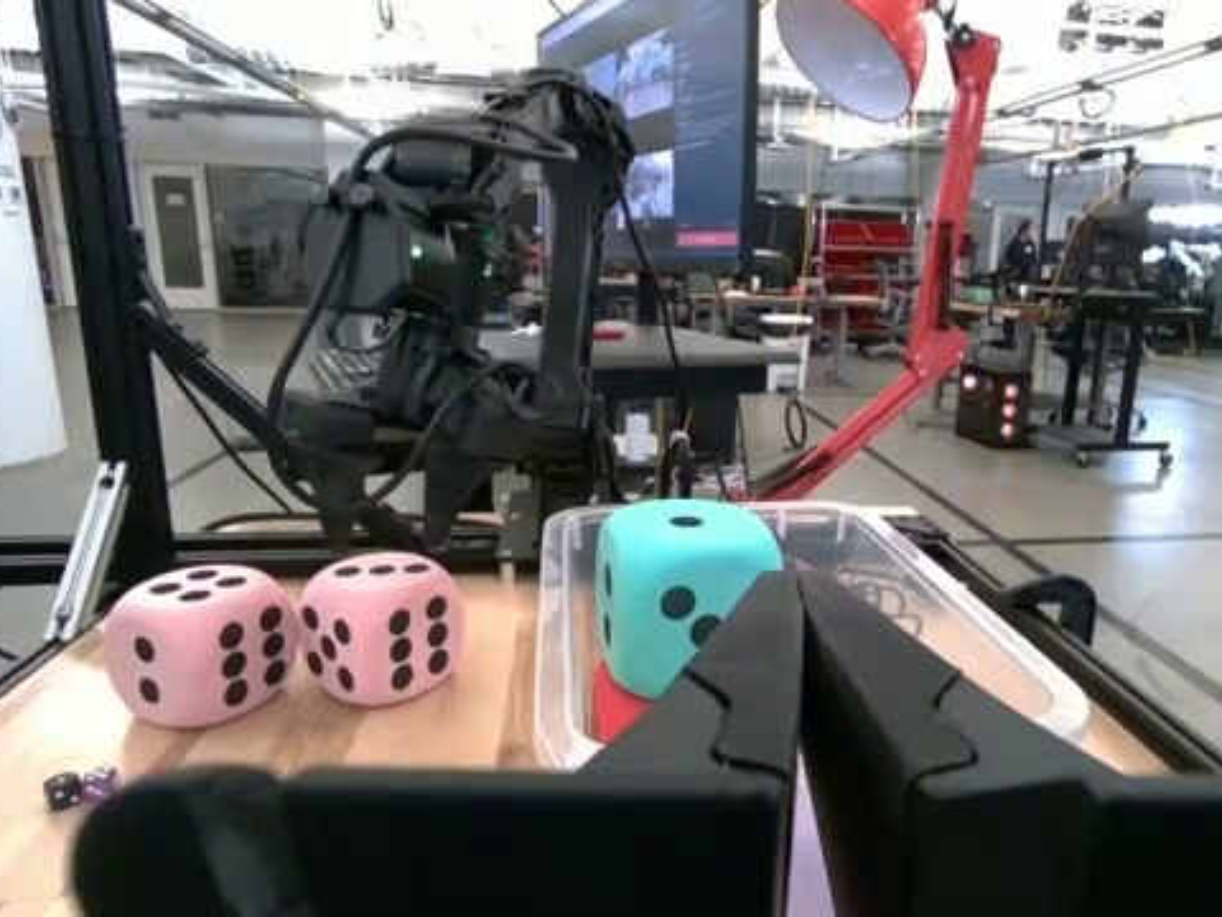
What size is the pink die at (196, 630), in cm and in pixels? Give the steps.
Physical size ≈ 9.7 cm
Edges: (177, 572), (226, 720)
Apparent size = √((226 - 177)² + (720 - 572)²) = 156 px
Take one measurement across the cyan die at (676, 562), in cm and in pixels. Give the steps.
Physical size ≈ 9.3 cm
Edges: (602, 638), (732, 505)
Apparent size = √((732 - 602)² + (638 - 505)²) = 186 px
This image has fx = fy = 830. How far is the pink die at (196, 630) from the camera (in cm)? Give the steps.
Depth = focal length × physical size / apparent size = 830 × 9.7 / 156 = 51.6 cm
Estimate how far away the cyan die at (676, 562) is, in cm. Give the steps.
Depth = focal length × physical size / apparent size = 830 × 9.3 / 186 = 41.5 cm
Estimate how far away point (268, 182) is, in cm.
521.6
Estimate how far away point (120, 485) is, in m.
0.677
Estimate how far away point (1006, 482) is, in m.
4.137
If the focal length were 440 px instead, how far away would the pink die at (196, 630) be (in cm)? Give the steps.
Depth = focal length × physical size / apparent size = 440 × 9.7 / 156 = 27.4 cm
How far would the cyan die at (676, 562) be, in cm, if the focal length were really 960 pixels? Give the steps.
Depth = focal length × physical size / apparent size = 960 × 9.3 / 186 = 48.0 cm
